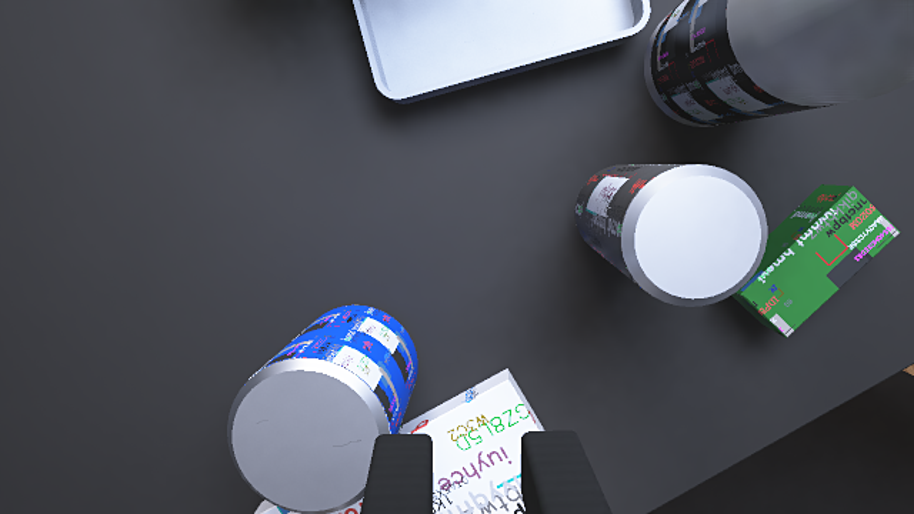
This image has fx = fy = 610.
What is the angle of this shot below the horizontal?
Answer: 81°
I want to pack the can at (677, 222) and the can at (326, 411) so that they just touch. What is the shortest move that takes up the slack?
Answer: 11.8 cm
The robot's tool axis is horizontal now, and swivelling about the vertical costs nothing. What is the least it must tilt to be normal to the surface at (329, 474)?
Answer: 90°
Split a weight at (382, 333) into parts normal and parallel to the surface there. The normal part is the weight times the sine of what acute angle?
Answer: 0°
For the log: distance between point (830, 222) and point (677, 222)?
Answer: 14.9 cm
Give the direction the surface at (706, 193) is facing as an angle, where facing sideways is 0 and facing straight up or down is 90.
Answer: 90°
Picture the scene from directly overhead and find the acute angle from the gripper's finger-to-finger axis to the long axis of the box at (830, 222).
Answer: 47°
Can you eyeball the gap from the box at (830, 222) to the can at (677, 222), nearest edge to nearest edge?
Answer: 4.6 cm
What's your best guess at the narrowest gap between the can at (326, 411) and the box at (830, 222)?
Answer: 18.3 cm
